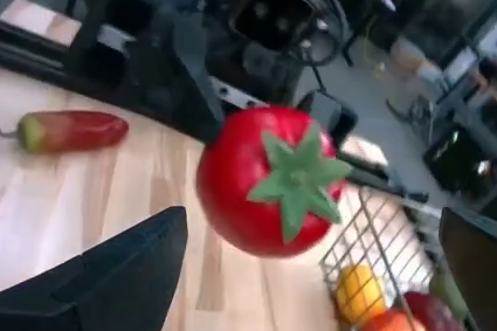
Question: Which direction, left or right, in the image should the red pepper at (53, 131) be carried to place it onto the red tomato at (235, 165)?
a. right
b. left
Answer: a.

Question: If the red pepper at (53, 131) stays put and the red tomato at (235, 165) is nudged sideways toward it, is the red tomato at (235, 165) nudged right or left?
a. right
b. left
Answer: b.

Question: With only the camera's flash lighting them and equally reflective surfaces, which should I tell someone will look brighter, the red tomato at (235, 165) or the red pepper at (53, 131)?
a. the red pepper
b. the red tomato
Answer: b.

